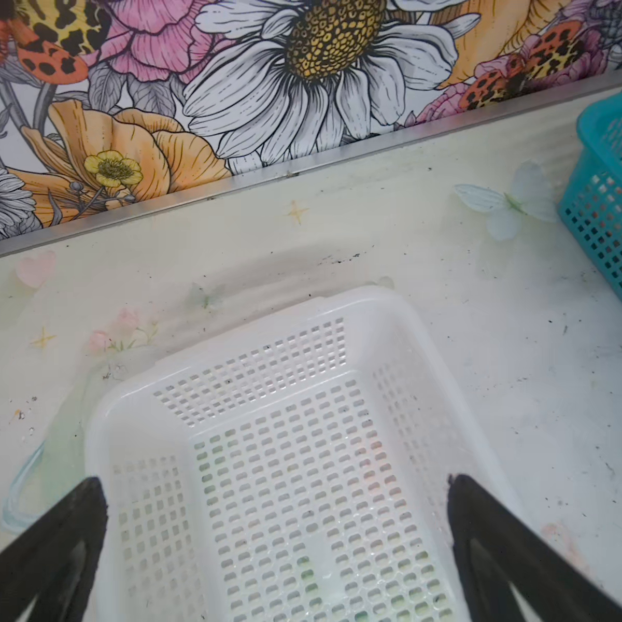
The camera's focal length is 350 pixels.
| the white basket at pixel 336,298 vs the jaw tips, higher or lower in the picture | higher |
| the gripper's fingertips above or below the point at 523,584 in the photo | above |
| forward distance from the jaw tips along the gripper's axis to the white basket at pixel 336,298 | 7 inches |
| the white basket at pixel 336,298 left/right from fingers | 2 inches right |
